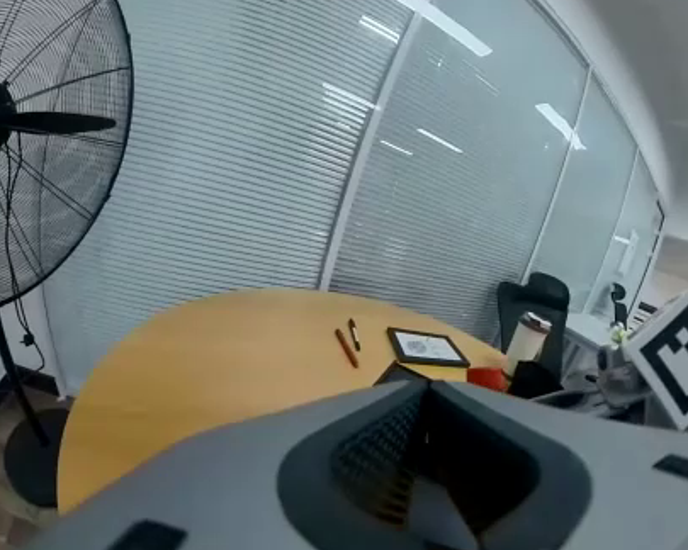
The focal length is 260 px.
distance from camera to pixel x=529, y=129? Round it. Around 88 centimetres.
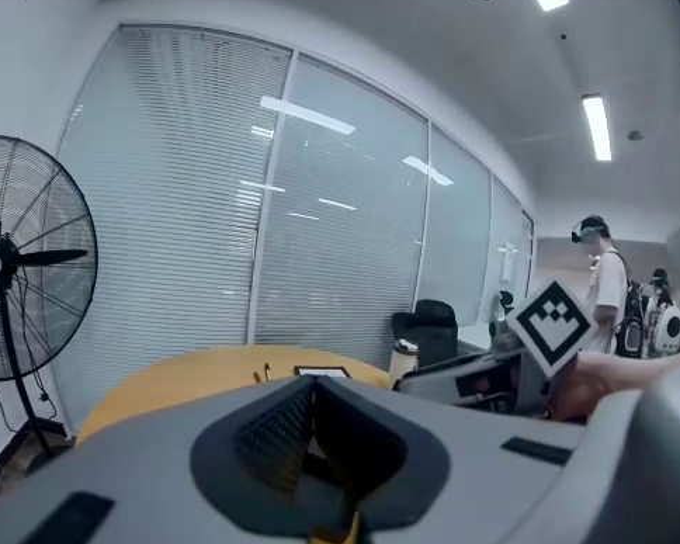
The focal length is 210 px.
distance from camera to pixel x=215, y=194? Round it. Around 81 centimetres.
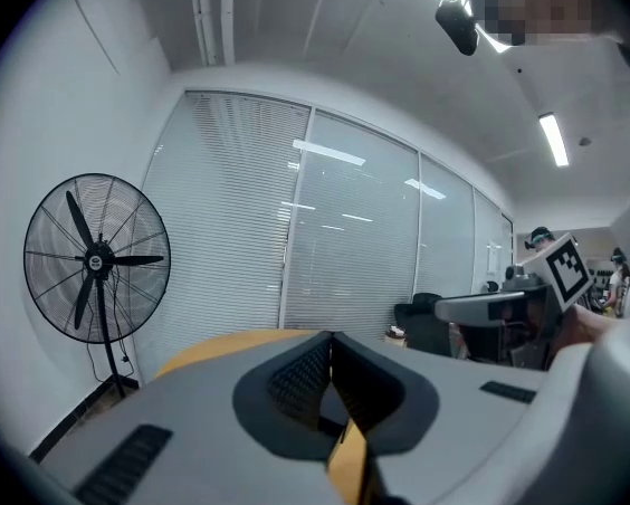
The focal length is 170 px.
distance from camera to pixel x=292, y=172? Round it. Around 107 centimetres.
